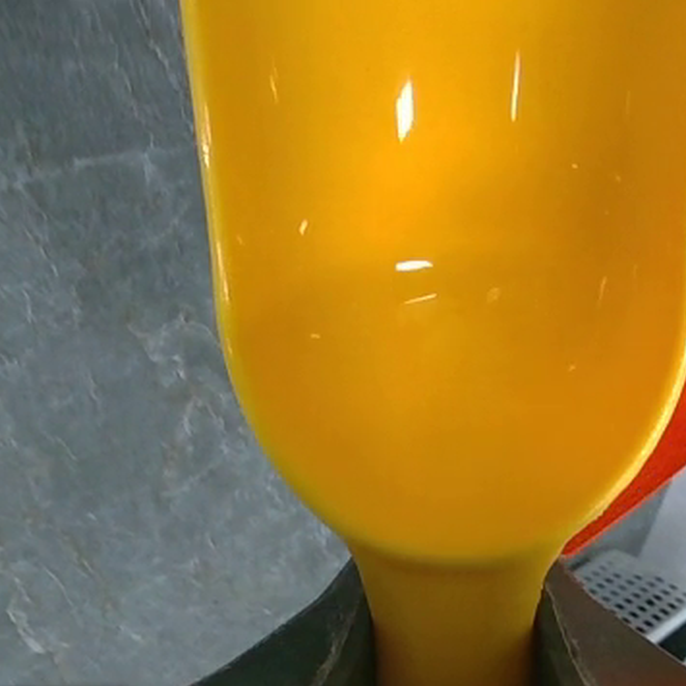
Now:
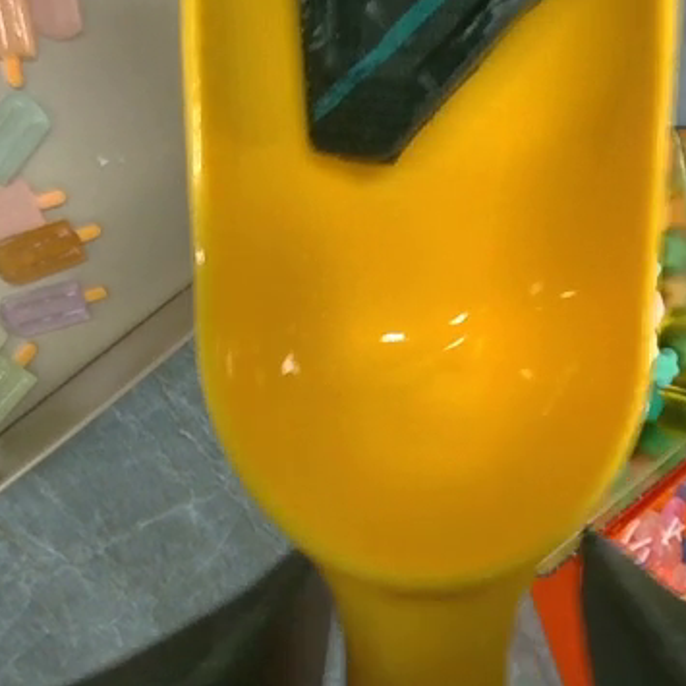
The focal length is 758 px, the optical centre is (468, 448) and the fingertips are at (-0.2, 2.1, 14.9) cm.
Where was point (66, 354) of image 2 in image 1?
out of view
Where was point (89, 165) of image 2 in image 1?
out of view
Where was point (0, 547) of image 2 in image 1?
out of view
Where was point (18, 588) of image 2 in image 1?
out of view
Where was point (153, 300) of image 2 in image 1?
out of view
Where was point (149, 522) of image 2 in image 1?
[89, 163]
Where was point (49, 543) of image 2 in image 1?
out of view
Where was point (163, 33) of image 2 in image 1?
out of view
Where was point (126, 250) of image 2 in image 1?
out of view
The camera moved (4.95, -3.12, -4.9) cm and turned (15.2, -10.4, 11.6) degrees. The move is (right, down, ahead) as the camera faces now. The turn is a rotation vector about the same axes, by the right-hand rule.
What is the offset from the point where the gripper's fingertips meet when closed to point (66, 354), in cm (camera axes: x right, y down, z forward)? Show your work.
Match in image 1: out of view, so can't triangulate
Depth ≈ 26.5 cm
Right of the camera = (x - centre x) · depth / focal length = (66 - 468) · 26.5 / 758 = -14.1 cm
Down from the camera = (y - centre y) · depth / focal length = (354 - 448) · 26.5 / 758 = -3.3 cm
Offset = (right, down, depth) - fingertips = (-14.1, -3.3, 26.5) - (-0.2, 2.1, 14.9) = (-13.9, -5.4, 11.6) cm
Is that point where the fingertips would close? no
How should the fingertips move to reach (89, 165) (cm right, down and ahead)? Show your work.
Match in image 1: out of view, so can't triangulate
Depth ≈ 25.6 cm
Right of the camera ≈ -12.9 cm
Down from the camera ≈ -9.7 cm
Offset = (right, down, depth) - fingertips = (-12.9, -9.7, 25.6) - (-0.2, 2.1, 14.9) = (-12.7, -11.8, 10.7) cm
Is that point where the fingertips would close? no
